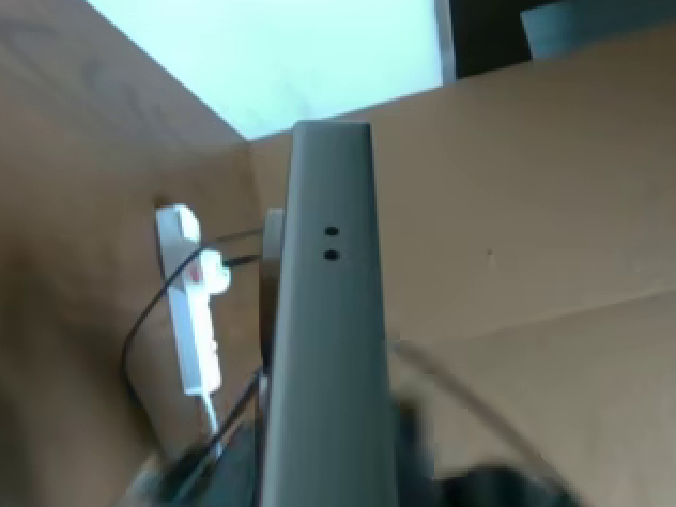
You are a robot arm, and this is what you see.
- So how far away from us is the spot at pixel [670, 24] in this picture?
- 1088 mm
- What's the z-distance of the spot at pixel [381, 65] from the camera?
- 1048 mm
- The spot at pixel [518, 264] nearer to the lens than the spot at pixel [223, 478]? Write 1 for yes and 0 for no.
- 0
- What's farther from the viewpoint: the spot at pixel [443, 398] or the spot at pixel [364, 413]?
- The spot at pixel [443, 398]
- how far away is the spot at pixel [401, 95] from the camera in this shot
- 1175 mm
